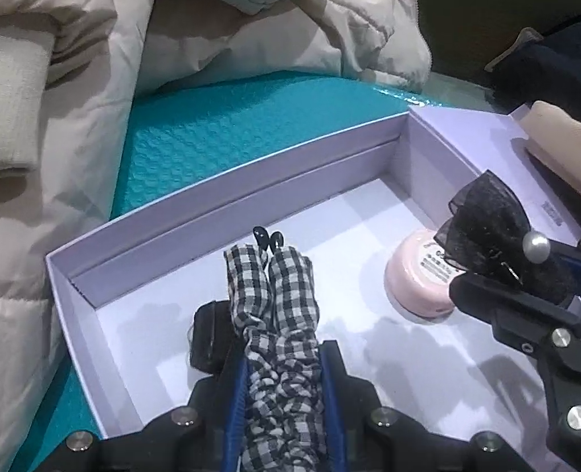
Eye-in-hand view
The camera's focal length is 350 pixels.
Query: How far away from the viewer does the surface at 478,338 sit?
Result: It's 18.8cm away.
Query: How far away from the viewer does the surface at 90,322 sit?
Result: It's 15.0cm away.
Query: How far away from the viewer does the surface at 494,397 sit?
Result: It's 16.7cm away.
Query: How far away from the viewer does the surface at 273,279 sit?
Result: It's 12.9cm away.
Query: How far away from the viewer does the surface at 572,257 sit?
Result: It's 10.4cm away.
